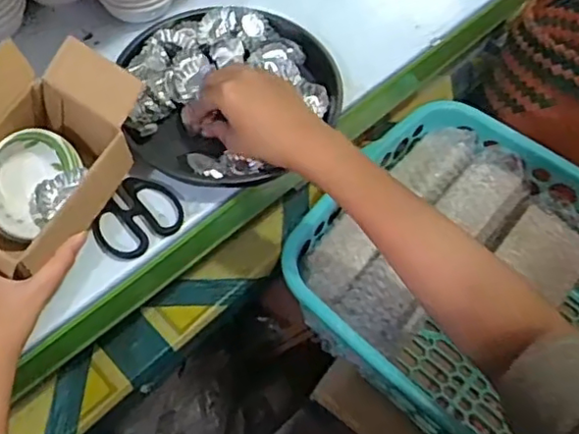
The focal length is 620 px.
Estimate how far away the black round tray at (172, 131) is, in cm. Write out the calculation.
Edges: (117, 62), (335, 62)
Physical span ≈ 21.0 cm
Span in the image = 335 - 117 = 218 px
Distance = focal length * physical span / span in the image = 620 * 21.0 / 218 = 59.7 cm
